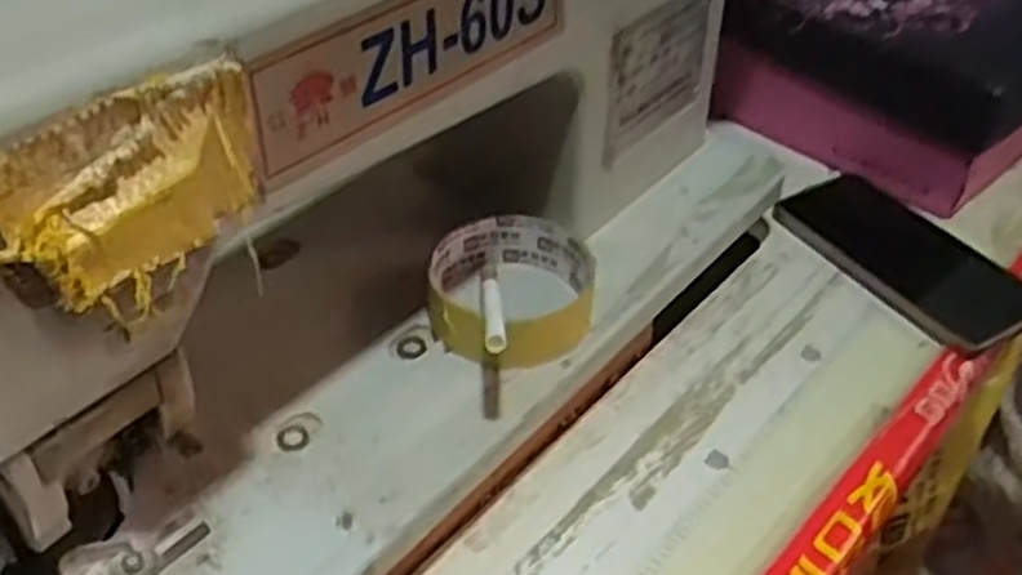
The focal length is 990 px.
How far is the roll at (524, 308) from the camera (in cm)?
49.1
